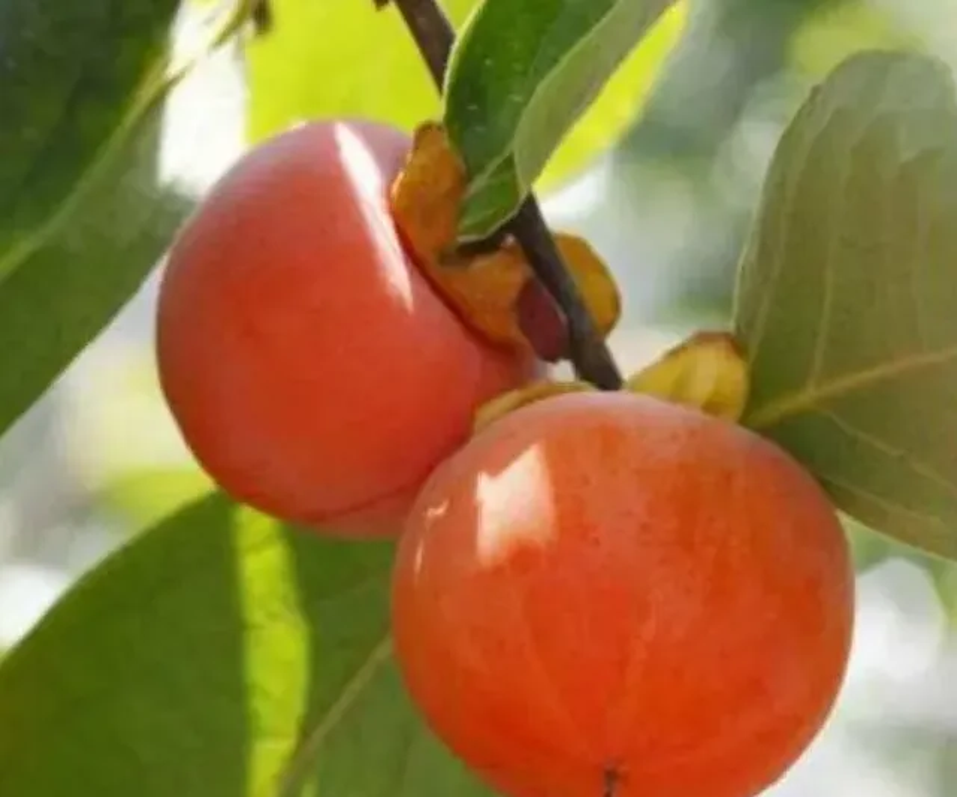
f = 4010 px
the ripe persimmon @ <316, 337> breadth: 6.5 centimeters.
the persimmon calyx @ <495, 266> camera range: 65.2 centimeters.
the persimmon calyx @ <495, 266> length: 4.2 centimeters.
